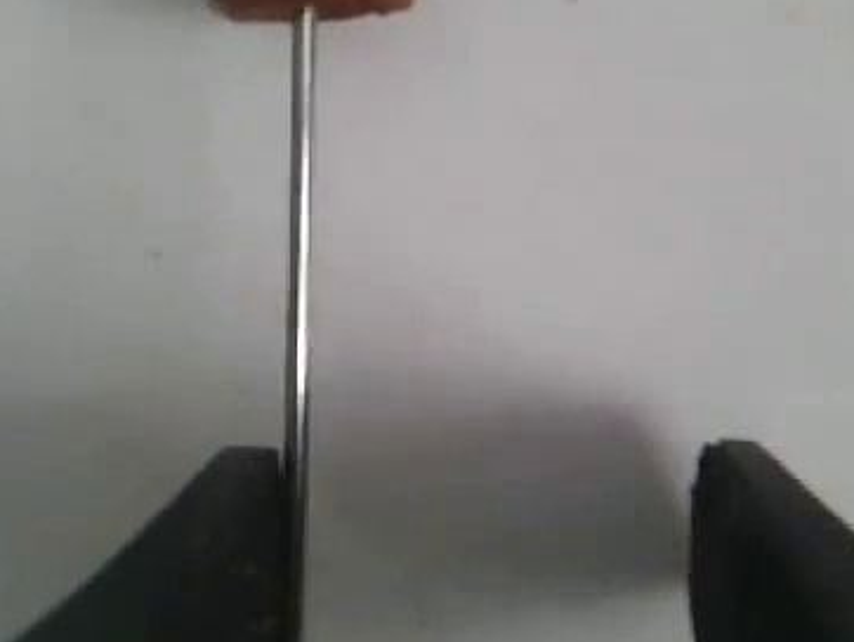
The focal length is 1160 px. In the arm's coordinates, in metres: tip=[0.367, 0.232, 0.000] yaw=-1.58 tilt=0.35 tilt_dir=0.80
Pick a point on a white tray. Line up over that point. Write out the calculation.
White tray: pixel (791, 121)
Where the gripper would land: (521, 490)
Gap right in the image ≈ 0.028 m
Gap up in the image ≈ 0.042 m
Image right, in the arm's axes = (cos(yaw), sin(yaw)) = (cos(-1.58), sin(-1.58)) = (-0.009, -1.000)
Image up, in the arm's axes = (-sin(yaw), cos(yaw)) = (1.000, -0.009)
Move = gap right × image right + gap up × image up = 0.028 × (-0.009, -1.000) + 0.042 × (1.000, -0.009) = (0.042, -0.028) m
Goal = tip + move = (0.367, 0.232) + (0.042, -0.028) = (0.409, 0.204) m
Length of the move = √(0.042² + (-0.028)²) = 0.050 m
Lined up before moving (within 0.02 m)? 0.050 ≥ 0.02, so no
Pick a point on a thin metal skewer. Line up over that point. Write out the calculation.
Thin metal skewer: pixel (291, 595)
Where the gripper would land: (521, 490)
Gap right in the image ≈ -0.020 m
Gap up in the image ≈ -0.006 m
Image right, in the arm's axes = (cos(yaw), sin(yaw)) = (cos(-1.58), sin(-1.58)) = (-0.009, -1.000)
Image up, in the arm's axes = (-sin(yaw), cos(yaw)) = (1.000, -0.009)
Move = gap right × image right + gap up × image up = -0.020 × (-0.009, -1.000) + (-0.006) × (1.000, -0.009) = (-0.006, 0.020) m
Goal = tip + move = (0.367, 0.232) + (-0.006, 0.020) = (0.361, 0.252) m
Length of the move = √((-0.006)² + 0.020²) = 0.021 m
Lined up before moving (within 0.02 m)? 0.021 ≥ 0.02, so no
